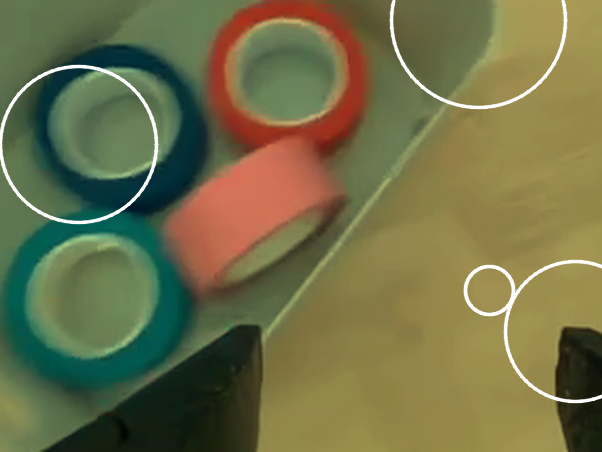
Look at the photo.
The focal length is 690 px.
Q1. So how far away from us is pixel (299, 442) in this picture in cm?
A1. Approximately 25.8 centimeters.

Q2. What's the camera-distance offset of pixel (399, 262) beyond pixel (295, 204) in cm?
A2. Pixel (399, 262) is farther by 5.8 centimeters.

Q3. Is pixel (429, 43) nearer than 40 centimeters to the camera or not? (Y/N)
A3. Y

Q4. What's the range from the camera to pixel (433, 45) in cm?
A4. It's about 24.3 centimeters away.

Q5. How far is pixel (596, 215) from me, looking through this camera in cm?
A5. 27.0 centimeters or so.

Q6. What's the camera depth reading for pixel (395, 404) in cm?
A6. That's 25.9 centimeters.

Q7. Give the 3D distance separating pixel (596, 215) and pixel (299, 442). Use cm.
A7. Somewhere around 14.8 centimeters.

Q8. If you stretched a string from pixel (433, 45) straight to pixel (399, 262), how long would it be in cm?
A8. Around 8.3 centimeters.

